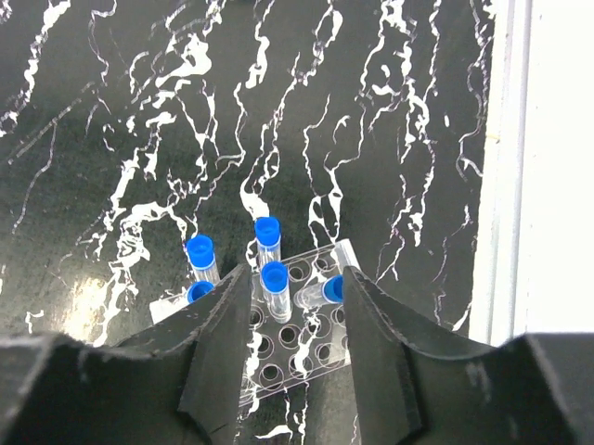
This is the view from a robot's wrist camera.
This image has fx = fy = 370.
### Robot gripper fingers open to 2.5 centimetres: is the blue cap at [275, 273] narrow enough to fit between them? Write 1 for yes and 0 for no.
1

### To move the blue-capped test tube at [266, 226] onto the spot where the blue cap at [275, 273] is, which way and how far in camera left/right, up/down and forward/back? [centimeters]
0.6 centimetres to the right, 2.3 centimetres down, 1.7 centimetres back

